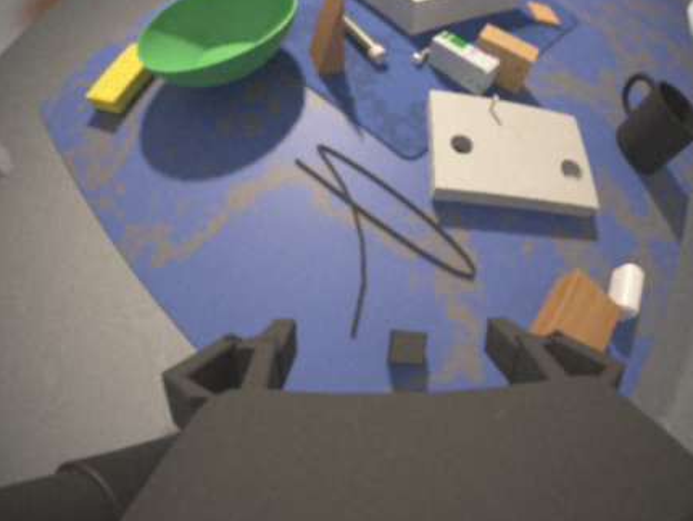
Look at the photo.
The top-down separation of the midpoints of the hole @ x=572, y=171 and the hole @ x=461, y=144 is 4.5 in.
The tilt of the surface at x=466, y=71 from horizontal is 89°.
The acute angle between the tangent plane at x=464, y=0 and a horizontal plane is 90°.
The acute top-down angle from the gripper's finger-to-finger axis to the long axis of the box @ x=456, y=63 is 43°.
